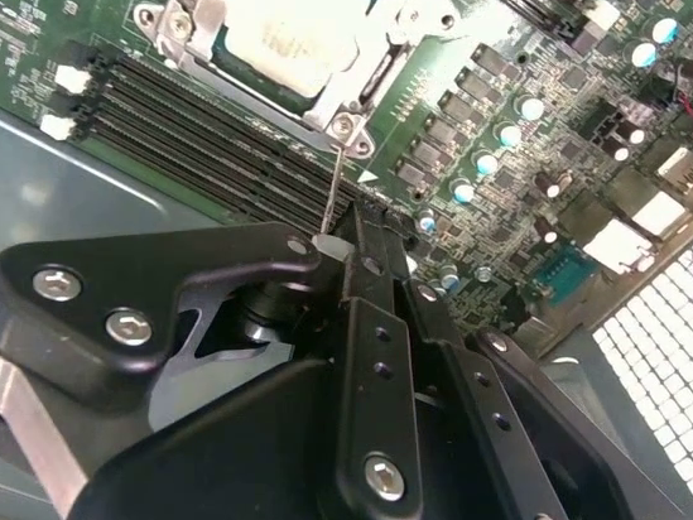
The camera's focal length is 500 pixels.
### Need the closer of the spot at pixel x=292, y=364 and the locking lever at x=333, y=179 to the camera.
The spot at pixel x=292, y=364 is in front.

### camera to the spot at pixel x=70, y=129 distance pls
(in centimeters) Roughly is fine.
19 centimeters.

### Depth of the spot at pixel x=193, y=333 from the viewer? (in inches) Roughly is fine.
I'd estimate 4 inches.

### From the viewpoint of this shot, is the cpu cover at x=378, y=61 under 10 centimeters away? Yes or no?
no

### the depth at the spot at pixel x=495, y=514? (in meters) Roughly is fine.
Close to 0.07 meters.

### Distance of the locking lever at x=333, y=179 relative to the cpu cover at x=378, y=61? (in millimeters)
About 50 millimeters apart.

